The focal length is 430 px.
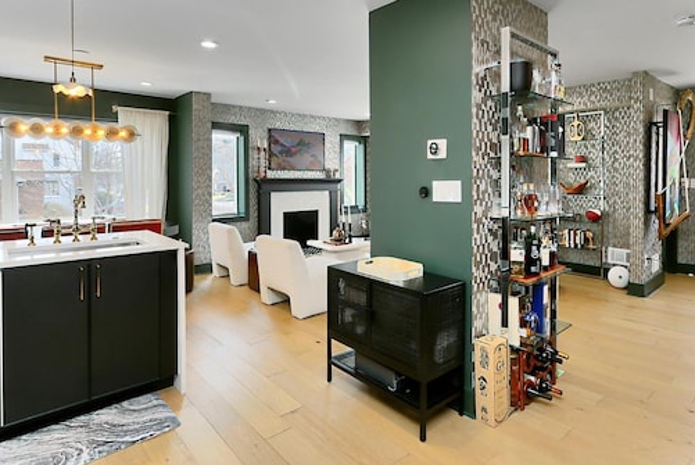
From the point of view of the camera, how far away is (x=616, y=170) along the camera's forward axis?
5.40 m

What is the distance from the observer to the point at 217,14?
328 cm

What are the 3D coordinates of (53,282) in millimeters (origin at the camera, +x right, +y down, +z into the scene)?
(-1665, 280, 2541)

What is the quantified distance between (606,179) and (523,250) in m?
3.82

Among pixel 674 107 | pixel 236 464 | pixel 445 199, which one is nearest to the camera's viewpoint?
pixel 236 464

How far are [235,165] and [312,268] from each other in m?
3.61

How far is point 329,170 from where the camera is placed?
857 centimetres

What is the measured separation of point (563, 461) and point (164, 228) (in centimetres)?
589

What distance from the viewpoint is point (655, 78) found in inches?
200

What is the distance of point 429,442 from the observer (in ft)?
7.74

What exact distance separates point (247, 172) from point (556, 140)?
552 centimetres

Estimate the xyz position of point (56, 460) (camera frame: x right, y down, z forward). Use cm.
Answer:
(-147, 115, 230)

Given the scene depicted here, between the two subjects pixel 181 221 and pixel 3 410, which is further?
pixel 181 221

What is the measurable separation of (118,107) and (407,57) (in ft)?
16.2

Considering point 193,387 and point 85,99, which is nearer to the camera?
point 193,387

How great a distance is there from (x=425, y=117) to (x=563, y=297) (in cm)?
339

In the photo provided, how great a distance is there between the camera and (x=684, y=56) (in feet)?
13.7

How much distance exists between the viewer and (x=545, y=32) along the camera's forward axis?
311 cm

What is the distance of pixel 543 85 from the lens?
272cm

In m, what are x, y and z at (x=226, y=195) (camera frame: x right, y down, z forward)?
(-2.03, -0.64, 7.34)

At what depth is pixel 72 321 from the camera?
2.61 m

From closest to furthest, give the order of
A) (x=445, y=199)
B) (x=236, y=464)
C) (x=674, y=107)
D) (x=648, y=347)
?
(x=236, y=464) → (x=445, y=199) → (x=648, y=347) → (x=674, y=107)

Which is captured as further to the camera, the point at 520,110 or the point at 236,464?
the point at 520,110
